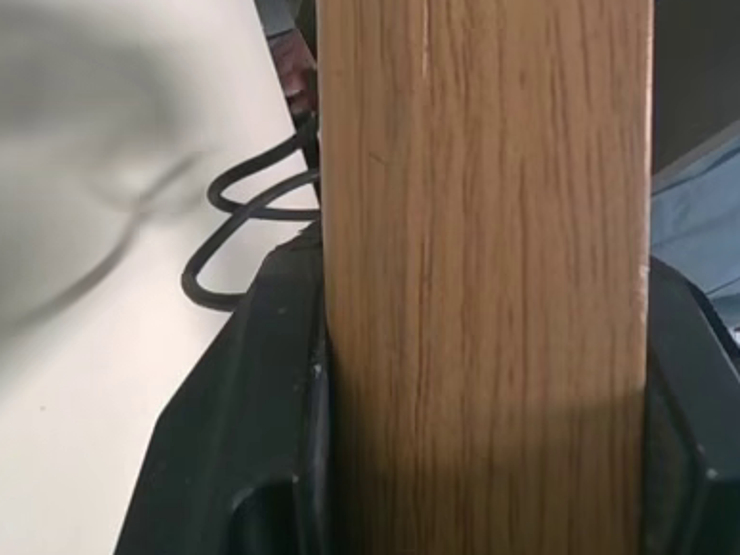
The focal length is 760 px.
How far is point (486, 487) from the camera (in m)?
0.07
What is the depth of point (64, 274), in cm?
24.8
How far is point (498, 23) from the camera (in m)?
0.07
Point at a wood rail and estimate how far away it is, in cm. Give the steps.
Pixel: (486, 199)
Edge pixels: (324, 181), (649, 181)
Span in the image = 649 - 324 = 325 px
True span ~ 2.9 cm
Distance from the camera = focal length * true span / span in the image = 760 * 2.9 / 325 = 6.8 cm
